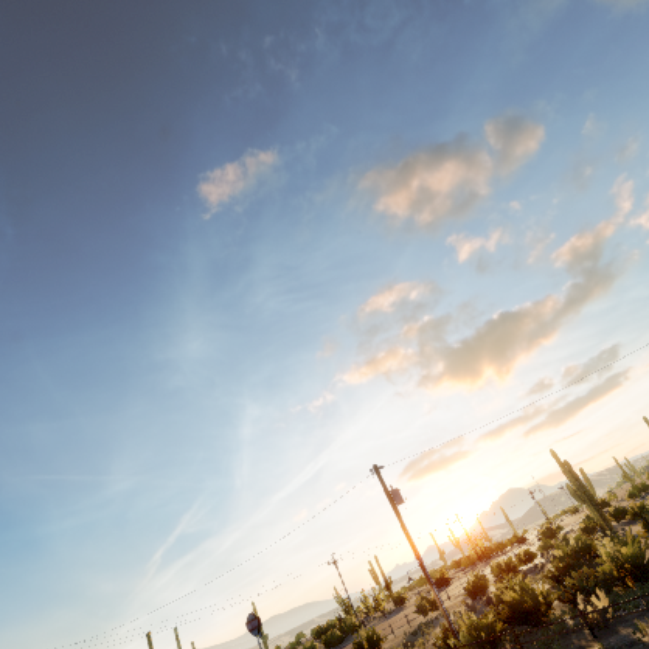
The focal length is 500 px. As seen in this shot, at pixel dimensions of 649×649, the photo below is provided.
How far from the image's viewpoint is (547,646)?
59.2ft

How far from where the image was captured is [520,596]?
70.6 feet

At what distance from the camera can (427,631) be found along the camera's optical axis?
103ft

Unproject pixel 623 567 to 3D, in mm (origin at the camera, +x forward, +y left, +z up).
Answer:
(20853, -11650, -9777)

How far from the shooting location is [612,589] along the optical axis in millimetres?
21452

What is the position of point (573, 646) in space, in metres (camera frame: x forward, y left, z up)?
(16.86, -7.93, -10.58)

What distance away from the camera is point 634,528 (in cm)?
4324

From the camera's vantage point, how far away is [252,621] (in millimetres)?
27051

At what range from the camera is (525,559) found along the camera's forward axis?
4802cm

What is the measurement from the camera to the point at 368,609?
247ft

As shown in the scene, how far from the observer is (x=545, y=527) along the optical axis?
6645 centimetres

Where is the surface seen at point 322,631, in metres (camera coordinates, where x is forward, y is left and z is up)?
(71.84, 0.91, -45.09)
